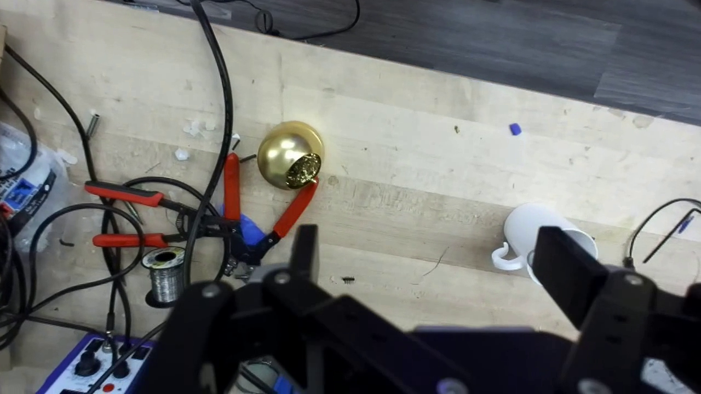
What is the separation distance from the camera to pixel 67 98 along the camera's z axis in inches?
17.26

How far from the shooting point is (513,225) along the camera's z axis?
0.478 m

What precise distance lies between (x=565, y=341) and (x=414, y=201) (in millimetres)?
393

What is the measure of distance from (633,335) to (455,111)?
0.386 meters

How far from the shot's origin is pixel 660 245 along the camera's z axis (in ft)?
1.667

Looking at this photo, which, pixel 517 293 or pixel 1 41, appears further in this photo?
pixel 517 293

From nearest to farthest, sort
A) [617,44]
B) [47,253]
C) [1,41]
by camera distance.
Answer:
[1,41], [47,253], [617,44]

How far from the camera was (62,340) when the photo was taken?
0.547m

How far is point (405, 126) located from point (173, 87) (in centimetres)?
25.8

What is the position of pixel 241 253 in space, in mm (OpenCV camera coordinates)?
(-138, 69, 498)

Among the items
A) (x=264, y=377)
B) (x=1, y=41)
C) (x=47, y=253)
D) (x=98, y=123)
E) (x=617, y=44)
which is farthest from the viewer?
(x=617, y=44)

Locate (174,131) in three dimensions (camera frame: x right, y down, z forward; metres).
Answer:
(-0.200, -0.075, 0.452)

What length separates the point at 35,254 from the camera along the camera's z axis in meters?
0.457

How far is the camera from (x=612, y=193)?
0.483 m

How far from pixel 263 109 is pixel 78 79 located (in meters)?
0.198

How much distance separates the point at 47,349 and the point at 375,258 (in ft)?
1.542

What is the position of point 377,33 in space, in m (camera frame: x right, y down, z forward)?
(0.078, -0.533, 1.297)

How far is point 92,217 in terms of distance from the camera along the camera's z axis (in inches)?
19.02

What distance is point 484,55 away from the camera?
1325 millimetres

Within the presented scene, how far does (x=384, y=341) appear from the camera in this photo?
0.274 feet

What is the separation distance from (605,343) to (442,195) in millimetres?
405

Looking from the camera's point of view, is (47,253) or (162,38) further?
(47,253)
